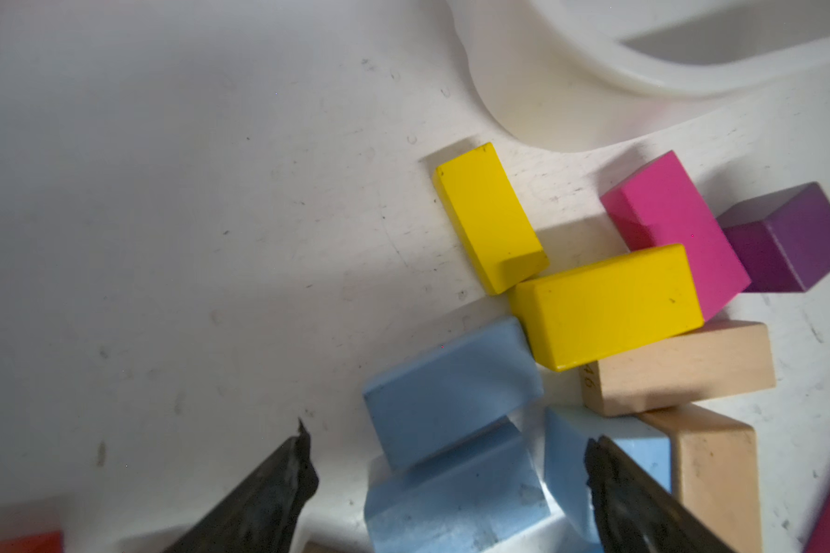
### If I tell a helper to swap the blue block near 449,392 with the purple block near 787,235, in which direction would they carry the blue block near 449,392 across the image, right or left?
Right.

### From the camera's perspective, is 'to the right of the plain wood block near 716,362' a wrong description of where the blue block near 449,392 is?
Yes.

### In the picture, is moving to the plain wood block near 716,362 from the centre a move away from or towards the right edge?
Towards.

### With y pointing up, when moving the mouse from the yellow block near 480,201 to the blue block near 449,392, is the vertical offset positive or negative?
Negative.

